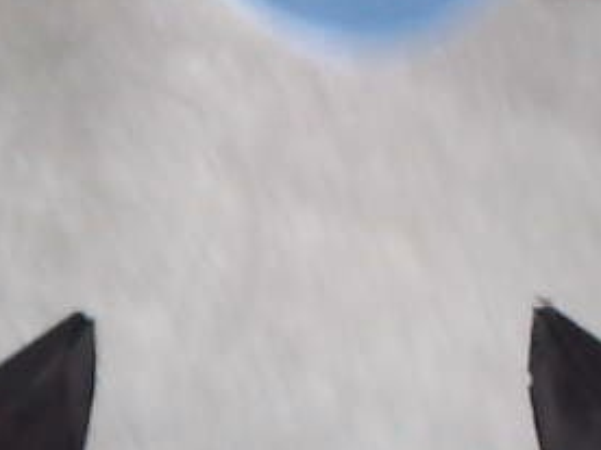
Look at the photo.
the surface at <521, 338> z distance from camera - 32.9 cm
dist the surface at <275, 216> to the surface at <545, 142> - 10.0 cm
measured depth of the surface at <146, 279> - 38.1 cm
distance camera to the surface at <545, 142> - 32.2 cm
